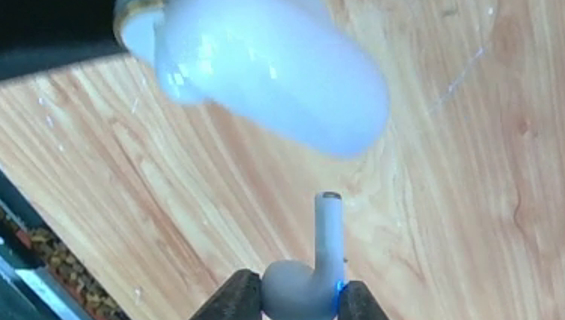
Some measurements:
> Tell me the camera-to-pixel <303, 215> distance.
36 cm
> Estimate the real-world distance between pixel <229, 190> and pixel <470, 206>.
13 cm
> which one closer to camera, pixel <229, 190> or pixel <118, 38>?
Pixel <118, 38>
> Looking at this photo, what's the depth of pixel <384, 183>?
34 cm
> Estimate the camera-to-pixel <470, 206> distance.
34 cm
